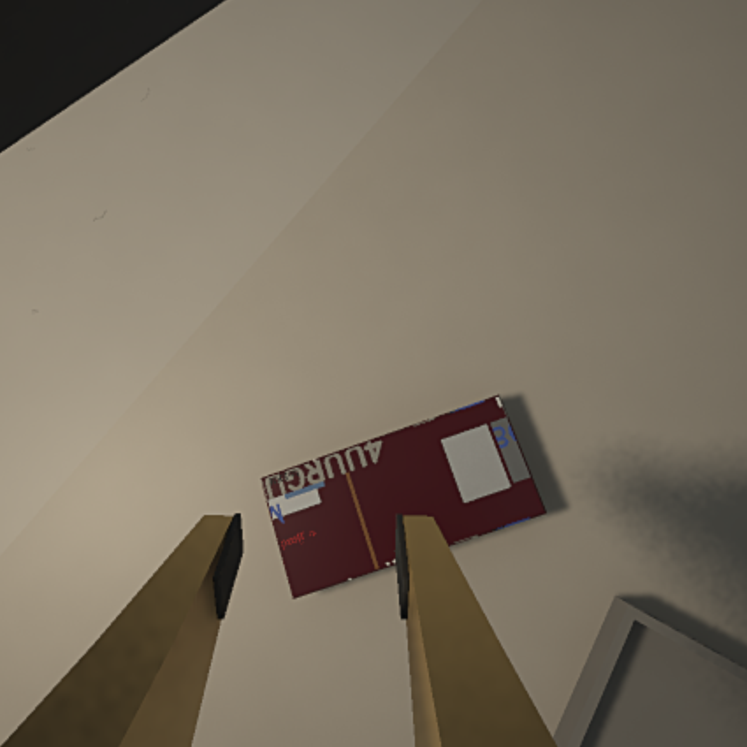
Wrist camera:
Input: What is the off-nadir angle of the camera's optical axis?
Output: 12°.
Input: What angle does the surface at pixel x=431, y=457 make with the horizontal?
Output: 0°.
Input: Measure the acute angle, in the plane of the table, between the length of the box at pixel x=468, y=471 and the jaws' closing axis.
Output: 19°.
